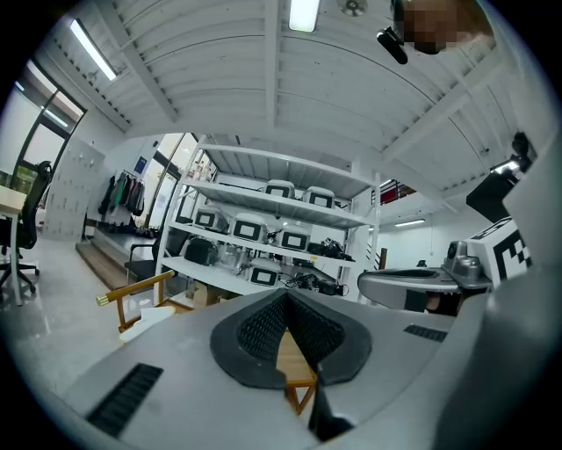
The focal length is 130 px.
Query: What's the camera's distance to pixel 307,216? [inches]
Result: around 57.6 inches
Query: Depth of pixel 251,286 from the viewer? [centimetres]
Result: around 109.4 centimetres
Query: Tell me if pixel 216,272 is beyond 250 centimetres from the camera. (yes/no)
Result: no
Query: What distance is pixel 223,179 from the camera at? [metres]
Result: around 1.707 metres
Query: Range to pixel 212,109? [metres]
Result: around 1.570 metres
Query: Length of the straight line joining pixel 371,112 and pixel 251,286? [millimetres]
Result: around 2467 millimetres
